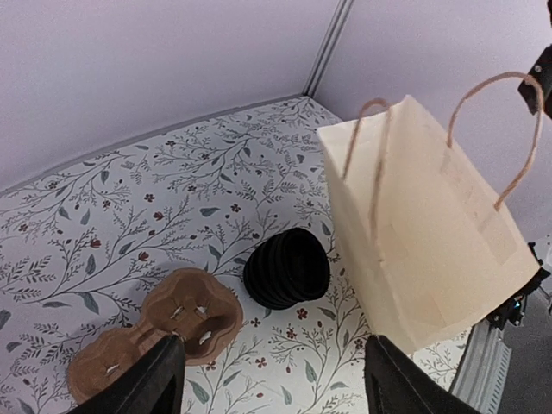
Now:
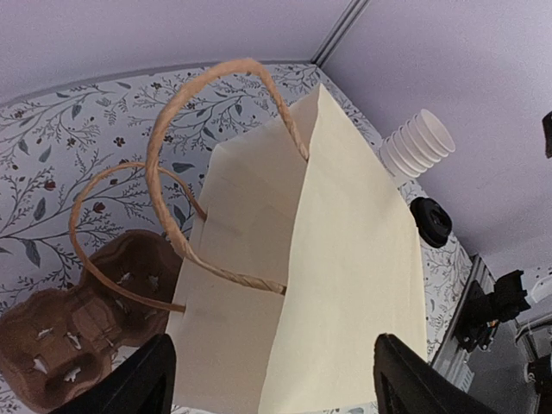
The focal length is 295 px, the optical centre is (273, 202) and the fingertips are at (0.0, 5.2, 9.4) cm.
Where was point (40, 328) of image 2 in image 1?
[108, 364]
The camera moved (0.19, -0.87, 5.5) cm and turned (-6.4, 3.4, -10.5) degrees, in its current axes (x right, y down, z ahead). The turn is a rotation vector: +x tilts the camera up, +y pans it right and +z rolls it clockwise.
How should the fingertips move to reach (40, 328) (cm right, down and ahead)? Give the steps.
Same point in image 1: (108, 364)
Lens distortion: too large to triangulate
Depth by eye ≈ 20.4 cm
Right of the camera ≈ -22.5 cm
Down from the camera ≈ 12.1 cm
From the fingertips = (right, down, depth) - fingertips = (-22.5, 12.1, 20.4) - (0.0, 5.2, 9.4) = (-22.5, 6.9, 11.0) cm
Between the fingers? no
